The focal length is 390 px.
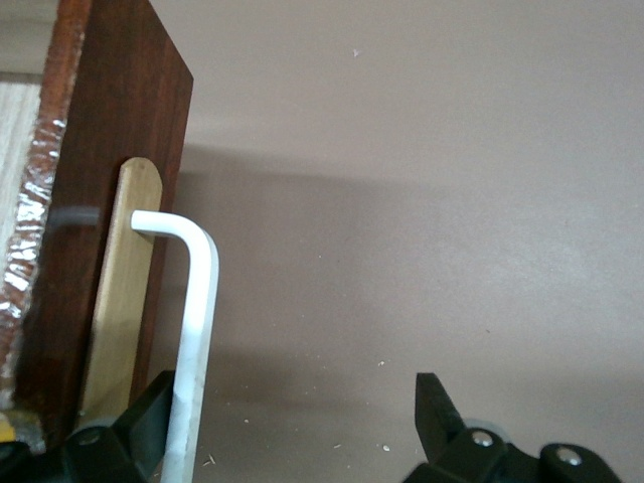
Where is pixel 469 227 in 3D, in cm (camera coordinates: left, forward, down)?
(-10.3, 27.7, -1.3)

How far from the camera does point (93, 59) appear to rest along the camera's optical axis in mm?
142

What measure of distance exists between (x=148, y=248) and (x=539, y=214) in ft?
0.83

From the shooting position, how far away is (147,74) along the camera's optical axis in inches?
6.95

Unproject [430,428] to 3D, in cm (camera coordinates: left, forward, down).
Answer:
(-3.5, 13.0, 6.1)

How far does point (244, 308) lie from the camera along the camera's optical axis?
281 millimetres

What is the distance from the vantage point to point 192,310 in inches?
5.46

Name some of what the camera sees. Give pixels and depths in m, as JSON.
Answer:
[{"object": "white handle", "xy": [196, 322], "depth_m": 0.138}]

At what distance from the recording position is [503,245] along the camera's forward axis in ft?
0.90

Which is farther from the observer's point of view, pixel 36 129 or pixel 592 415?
pixel 592 415

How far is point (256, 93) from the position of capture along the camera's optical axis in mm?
308

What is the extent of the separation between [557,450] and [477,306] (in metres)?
0.17

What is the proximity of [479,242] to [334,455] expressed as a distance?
0.18m

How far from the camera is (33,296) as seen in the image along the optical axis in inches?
4.91

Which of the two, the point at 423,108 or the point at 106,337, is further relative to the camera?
the point at 423,108

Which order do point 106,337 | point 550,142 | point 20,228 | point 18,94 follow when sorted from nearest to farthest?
point 20,228 < point 106,337 < point 18,94 < point 550,142

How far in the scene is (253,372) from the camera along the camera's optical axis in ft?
0.90

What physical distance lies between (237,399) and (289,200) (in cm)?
14.6
